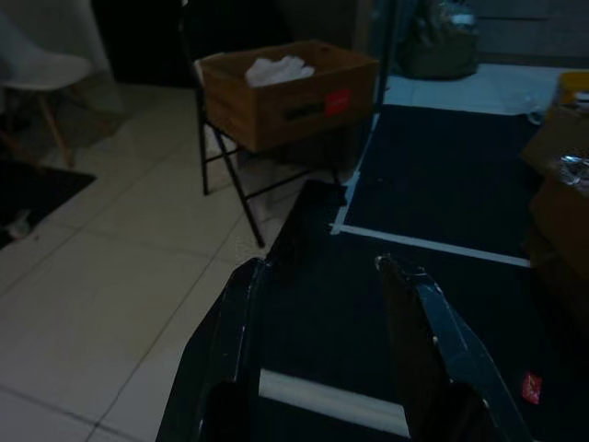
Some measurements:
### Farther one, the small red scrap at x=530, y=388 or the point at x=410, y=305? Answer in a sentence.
Looking at the small red scrap at x=530, y=388 and the point at x=410, y=305, the one further back is the small red scrap at x=530, y=388.

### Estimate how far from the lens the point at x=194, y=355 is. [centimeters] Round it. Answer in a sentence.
The range from the camera to the point at x=194, y=355 is 7 cm.

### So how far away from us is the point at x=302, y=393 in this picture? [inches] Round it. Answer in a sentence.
The point at x=302, y=393 is at a depth of 35 in.

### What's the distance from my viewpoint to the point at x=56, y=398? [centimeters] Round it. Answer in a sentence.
The depth of the point at x=56, y=398 is 95 cm.

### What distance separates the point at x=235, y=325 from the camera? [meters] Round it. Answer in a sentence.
From where the picture was taken, the point at x=235, y=325 is about 0.07 m away.

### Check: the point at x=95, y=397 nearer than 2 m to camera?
Yes.

